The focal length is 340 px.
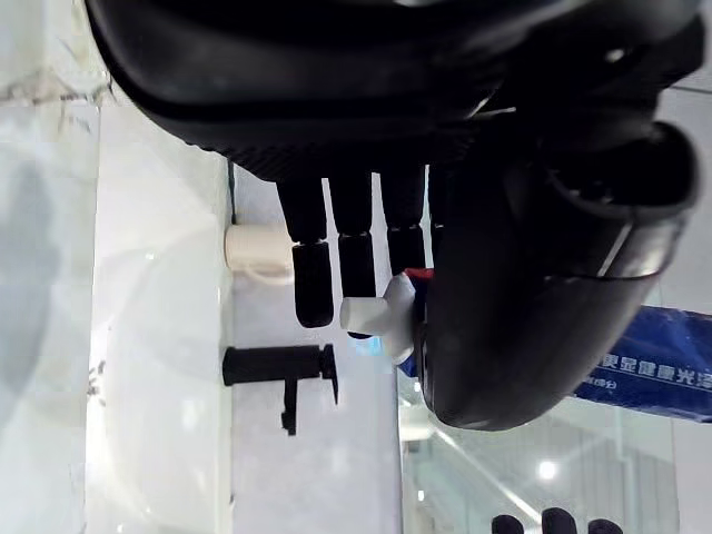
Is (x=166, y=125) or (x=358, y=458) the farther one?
(x=358, y=458)

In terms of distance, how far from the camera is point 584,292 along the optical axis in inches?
1.81

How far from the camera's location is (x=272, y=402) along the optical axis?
1.964ft

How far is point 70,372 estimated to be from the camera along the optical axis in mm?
198

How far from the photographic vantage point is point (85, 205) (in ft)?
0.69

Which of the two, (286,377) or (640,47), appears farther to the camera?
(286,377)

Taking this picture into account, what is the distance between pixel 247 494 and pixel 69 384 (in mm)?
492

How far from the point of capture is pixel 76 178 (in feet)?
0.66

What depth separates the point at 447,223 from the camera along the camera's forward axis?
0.06m

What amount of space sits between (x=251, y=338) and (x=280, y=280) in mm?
115

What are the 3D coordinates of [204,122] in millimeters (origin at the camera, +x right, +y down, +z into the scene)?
(-26, -24, 52)

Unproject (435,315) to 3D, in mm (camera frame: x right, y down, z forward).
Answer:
(12, 7, 68)

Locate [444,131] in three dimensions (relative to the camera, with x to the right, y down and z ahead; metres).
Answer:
(0.012, -0.025, 0.056)

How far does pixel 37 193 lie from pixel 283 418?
0.51 metres

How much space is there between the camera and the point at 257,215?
2.019ft

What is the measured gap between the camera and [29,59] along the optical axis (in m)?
0.16

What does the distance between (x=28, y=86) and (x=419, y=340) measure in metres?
0.22

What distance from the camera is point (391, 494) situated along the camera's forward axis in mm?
637

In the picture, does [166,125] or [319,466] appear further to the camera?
[319,466]

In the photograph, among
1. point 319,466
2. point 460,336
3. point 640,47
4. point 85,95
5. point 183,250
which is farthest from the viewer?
point 319,466

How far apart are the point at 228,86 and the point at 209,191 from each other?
1.748ft

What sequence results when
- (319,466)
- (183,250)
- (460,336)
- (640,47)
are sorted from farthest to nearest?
(319,466) → (183,250) → (460,336) → (640,47)

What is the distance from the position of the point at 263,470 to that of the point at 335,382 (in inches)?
7.55
